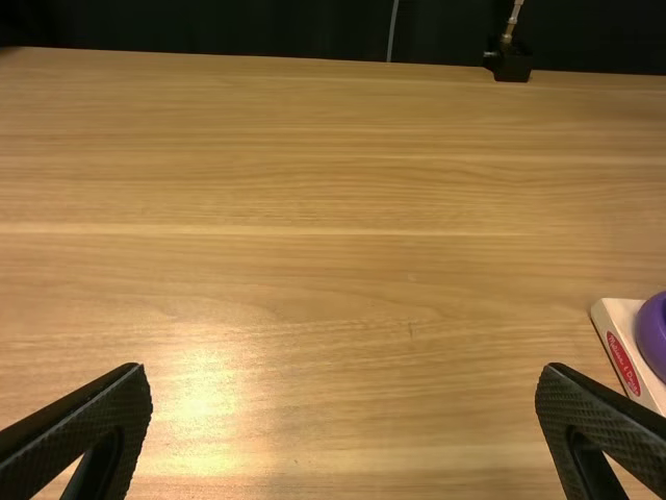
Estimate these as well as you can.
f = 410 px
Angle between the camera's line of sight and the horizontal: 45 degrees
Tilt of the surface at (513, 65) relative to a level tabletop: 84 degrees
